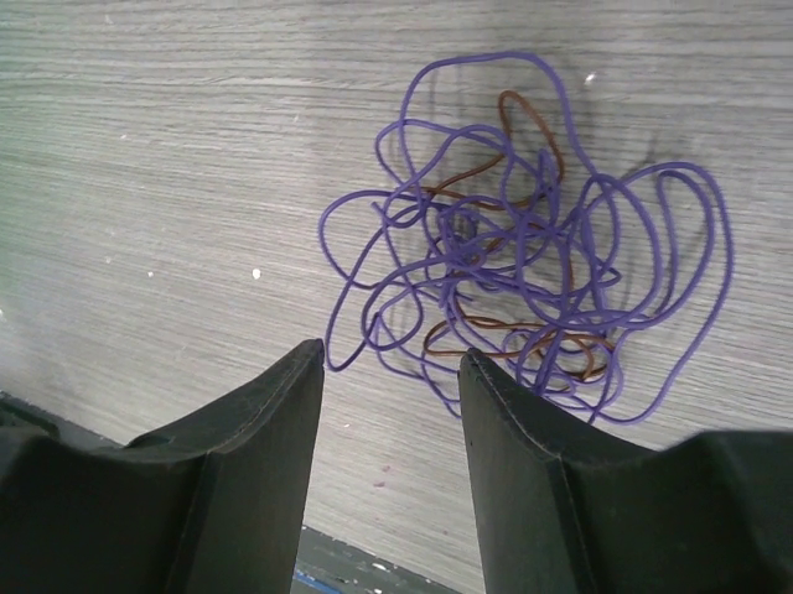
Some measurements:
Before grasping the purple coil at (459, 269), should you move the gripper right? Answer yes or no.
Yes
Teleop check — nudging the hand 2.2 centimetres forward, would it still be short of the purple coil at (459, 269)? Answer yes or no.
Yes
